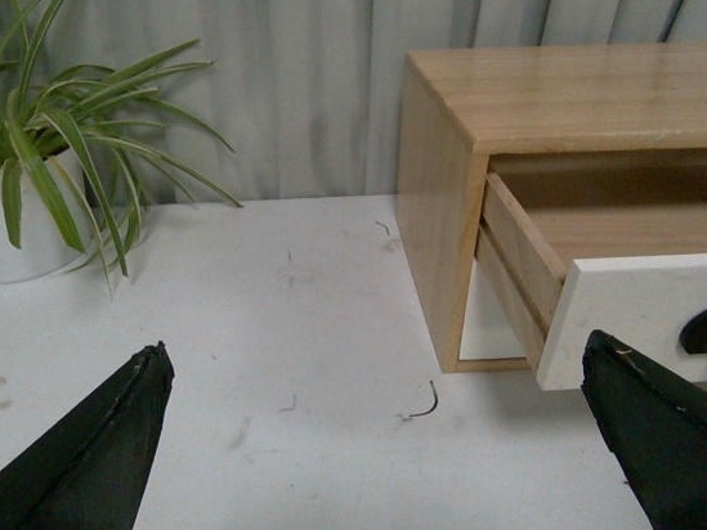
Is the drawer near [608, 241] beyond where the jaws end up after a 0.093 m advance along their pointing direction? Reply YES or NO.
YES
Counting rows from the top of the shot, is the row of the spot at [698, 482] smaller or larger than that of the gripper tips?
larger
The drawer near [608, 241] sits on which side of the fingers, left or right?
right
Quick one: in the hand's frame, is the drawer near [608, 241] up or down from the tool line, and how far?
0.118 m down
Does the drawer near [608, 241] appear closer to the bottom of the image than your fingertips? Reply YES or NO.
NO
